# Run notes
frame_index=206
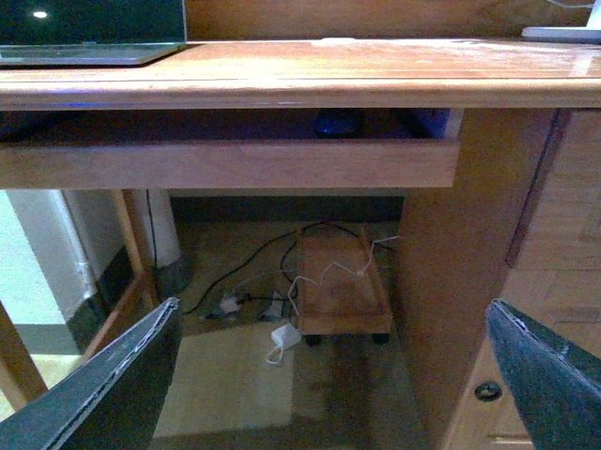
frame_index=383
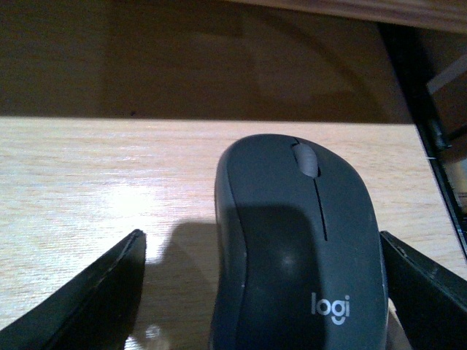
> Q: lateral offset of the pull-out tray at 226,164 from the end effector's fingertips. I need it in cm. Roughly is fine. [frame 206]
It's 8 centimetres to the left.
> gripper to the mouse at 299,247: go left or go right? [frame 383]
Right!
